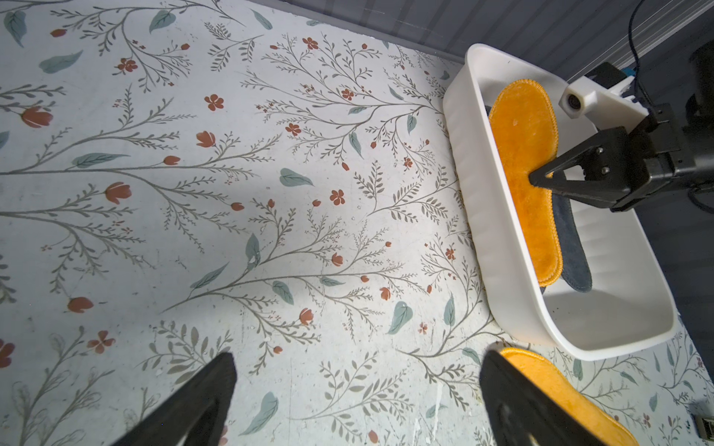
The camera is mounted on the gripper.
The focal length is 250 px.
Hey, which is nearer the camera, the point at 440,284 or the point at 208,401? the point at 208,401
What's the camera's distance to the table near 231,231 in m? approximately 0.208m
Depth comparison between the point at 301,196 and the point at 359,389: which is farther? the point at 301,196
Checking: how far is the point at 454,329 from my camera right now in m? approximately 0.258m
